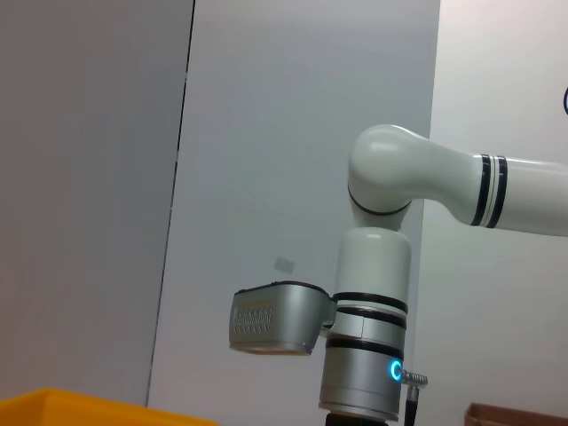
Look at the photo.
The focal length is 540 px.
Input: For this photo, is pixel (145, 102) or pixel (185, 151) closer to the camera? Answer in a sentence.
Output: That's pixel (145, 102).
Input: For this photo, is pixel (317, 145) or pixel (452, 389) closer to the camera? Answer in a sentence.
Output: That's pixel (317, 145).
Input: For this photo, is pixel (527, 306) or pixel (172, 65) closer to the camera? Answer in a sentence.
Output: That's pixel (172, 65).
